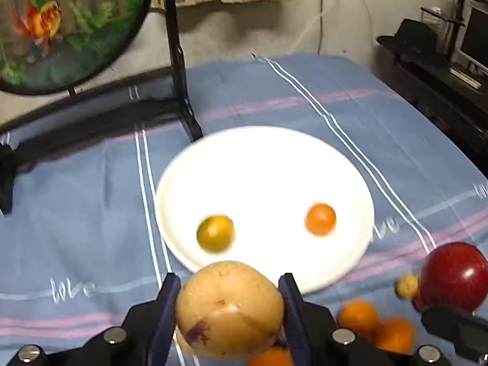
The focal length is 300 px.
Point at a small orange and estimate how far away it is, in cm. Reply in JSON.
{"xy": [320, 217], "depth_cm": 31.4}
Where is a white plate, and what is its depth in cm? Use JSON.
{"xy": [261, 178], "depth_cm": 39.1}
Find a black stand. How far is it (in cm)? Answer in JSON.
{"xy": [6, 160], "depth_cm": 40.1}
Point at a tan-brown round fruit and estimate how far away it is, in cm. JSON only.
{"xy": [229, 310], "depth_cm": 9.4}
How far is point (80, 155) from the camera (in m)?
0.453
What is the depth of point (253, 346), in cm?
9.8
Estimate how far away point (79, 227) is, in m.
0.352
